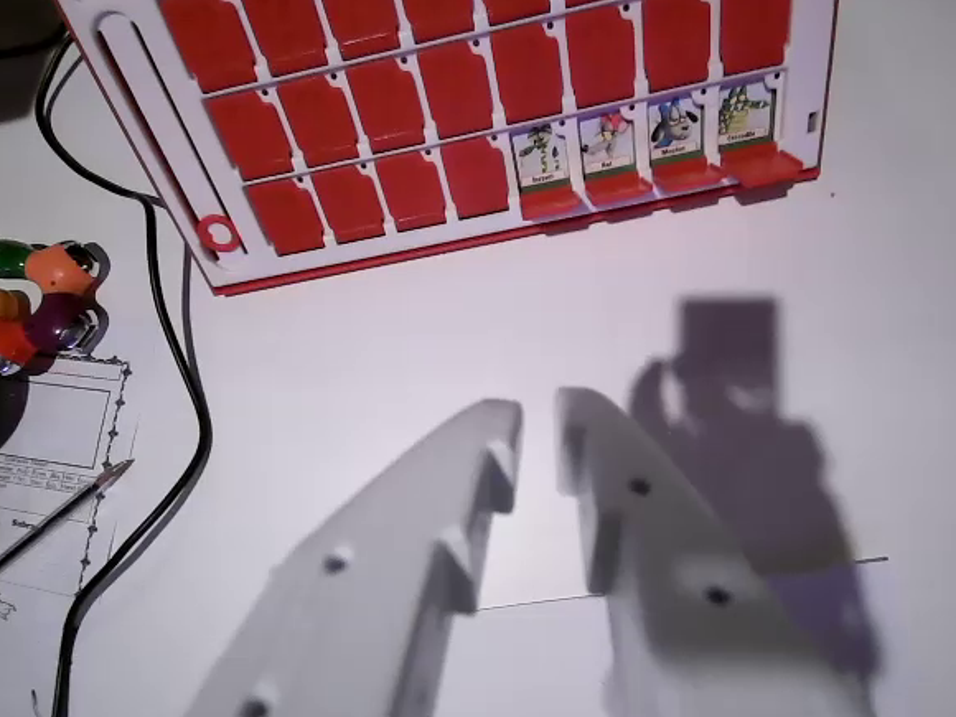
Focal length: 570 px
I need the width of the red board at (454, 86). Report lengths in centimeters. Approx. 2.7 centimeters.
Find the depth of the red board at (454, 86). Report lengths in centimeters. Approx. 24.7 centimeters.
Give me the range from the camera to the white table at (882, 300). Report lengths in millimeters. Approx. 269 millimeters.
